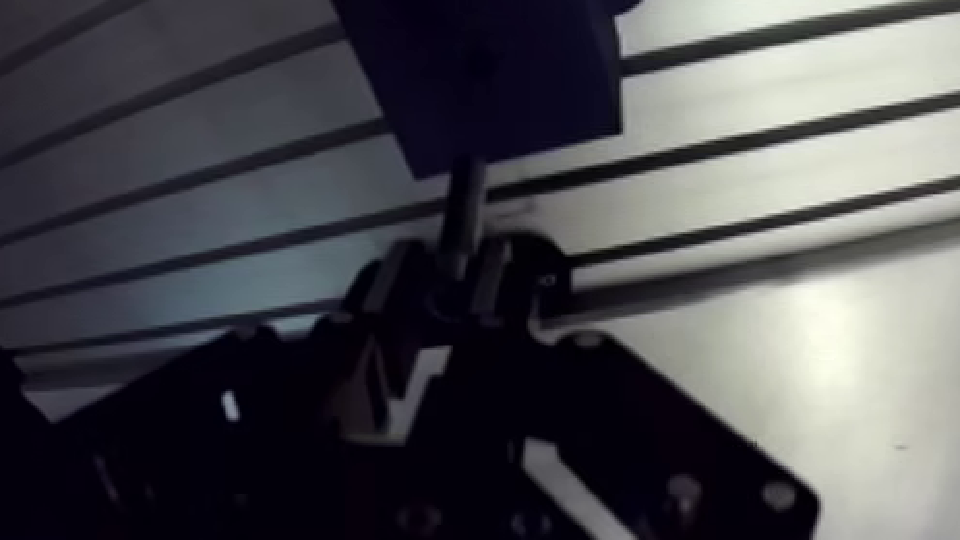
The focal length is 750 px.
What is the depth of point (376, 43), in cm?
22.0
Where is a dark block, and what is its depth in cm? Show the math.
Position in the image: (477, 24)
Endpoints: (362, 65), (597, 0)
Span in pixels = √((597 - 362)² + (65 - 0)²) = 244 px
True span ≈ 7.6 cm
Distance from the camera = focal length · true span / span in pixels = 750 · 7.6 / 244 = 23.4 cm
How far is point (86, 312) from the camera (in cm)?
41.3
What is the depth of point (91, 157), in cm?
33.3
